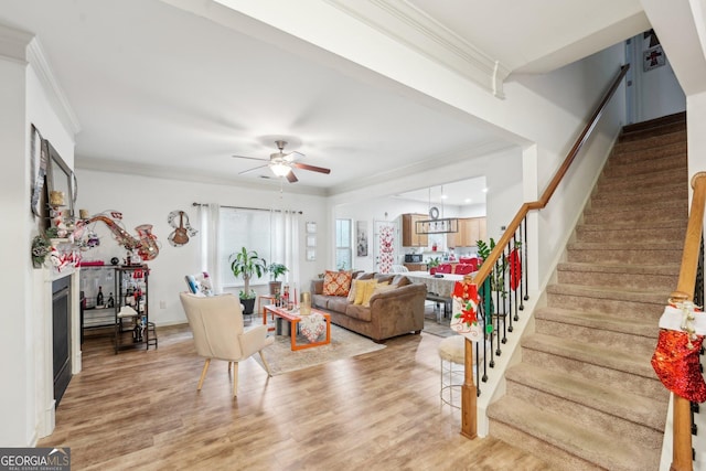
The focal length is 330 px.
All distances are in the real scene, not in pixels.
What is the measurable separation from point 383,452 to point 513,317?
1.66 meters

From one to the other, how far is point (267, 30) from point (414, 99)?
1.08 meters

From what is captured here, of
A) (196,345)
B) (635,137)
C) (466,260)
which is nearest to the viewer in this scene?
(196,345)

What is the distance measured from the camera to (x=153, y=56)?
94.7 inches

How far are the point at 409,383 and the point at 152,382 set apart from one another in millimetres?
2592

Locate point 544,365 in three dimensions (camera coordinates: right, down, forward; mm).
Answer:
(1488, 1012, 2553)

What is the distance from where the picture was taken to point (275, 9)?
149cm

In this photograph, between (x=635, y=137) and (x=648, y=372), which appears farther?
(x=635, y=137)

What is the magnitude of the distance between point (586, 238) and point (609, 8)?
2154mm

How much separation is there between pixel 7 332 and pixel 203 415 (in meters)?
1.43

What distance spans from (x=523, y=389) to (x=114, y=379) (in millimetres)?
3850

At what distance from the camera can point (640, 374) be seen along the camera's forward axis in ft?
6.89

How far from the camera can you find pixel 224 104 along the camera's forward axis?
3.17m

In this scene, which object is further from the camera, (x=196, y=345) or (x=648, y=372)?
(x=196, y=345)

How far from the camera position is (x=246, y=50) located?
2324mm

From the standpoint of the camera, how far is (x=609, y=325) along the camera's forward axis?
7.95ft

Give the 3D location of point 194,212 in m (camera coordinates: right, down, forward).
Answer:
(-2.88, -0.42, 5.97)

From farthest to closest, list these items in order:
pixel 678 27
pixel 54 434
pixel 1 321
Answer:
1. pixel 54 434
2. pixel 1 321
3. pixel 678 27

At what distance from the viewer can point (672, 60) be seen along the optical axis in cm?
192

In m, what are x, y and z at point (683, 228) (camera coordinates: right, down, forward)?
(2.86, -0.06, 2.85)

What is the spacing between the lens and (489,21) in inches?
83.1

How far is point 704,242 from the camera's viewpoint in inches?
77.2
